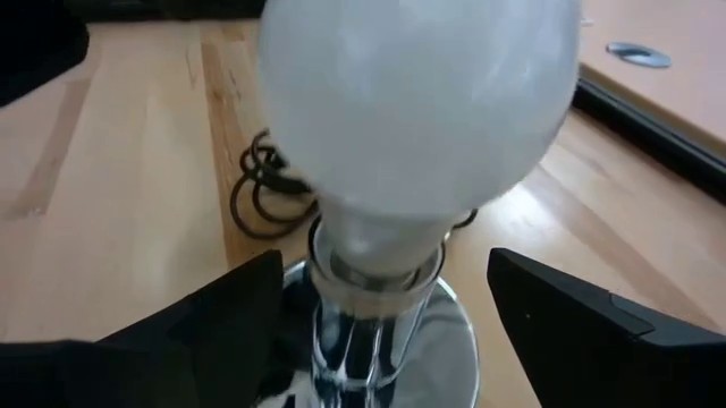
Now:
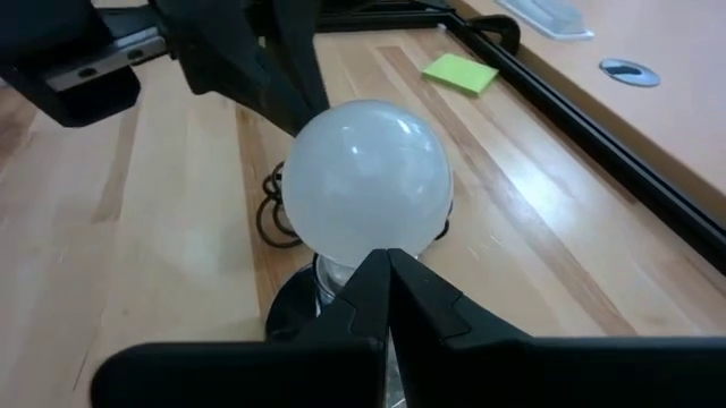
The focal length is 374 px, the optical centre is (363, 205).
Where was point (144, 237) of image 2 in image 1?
[79, 233]
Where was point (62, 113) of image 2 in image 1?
moved
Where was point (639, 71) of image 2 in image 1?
[648, 53]
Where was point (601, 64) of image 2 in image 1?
[608, 47]
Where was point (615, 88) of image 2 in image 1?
[629, 70]
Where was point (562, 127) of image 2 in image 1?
[580, 106]
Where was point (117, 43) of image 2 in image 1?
moved
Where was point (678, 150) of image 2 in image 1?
[713, 126]
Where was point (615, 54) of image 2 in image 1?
[620, 38]
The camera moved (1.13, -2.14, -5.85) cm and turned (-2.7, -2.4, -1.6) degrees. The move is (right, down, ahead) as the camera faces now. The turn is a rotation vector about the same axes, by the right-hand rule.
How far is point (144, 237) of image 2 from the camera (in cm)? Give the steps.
Match in image 1: (79, 233)
Lens distortion: small
Without the rotation = (79, 233) rotated by (2.7, 2.4, 1.6) degrees = (103, 207)
Disparity in x = 103 − 144 = -41 px
Pixels from centre = 103 − 363 = -260 px
Depth = (focal length × move right − pixels from centre × move ahead) / disparity = (374 × 1.13 − (-260) × (-5.85)) / (-41) = (422.62 − 1521) / (-41) = -1098.38 / (-41) = 26.8 cm
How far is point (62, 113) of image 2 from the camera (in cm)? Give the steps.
Match in image 1: it moved, so can't triangulate
Depth by eye ≈ 16.7 cm
